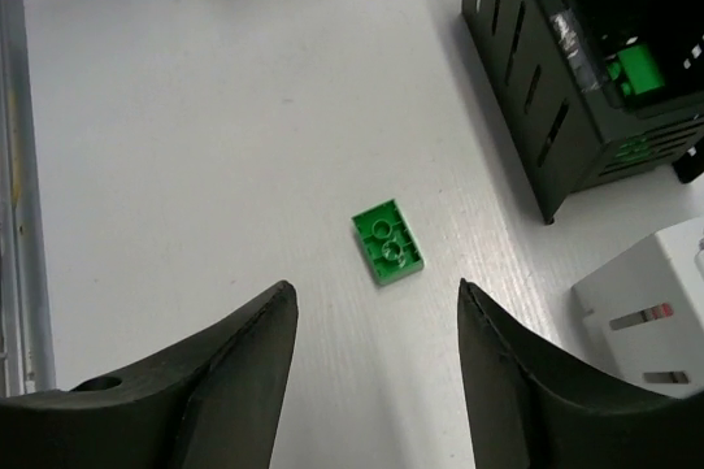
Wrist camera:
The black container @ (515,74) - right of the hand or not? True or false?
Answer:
true
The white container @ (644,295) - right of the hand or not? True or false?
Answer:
true
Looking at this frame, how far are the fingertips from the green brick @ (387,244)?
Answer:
That's about 7.3 inches.
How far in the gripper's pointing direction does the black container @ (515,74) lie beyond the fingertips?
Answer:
Still 7.8 inches.
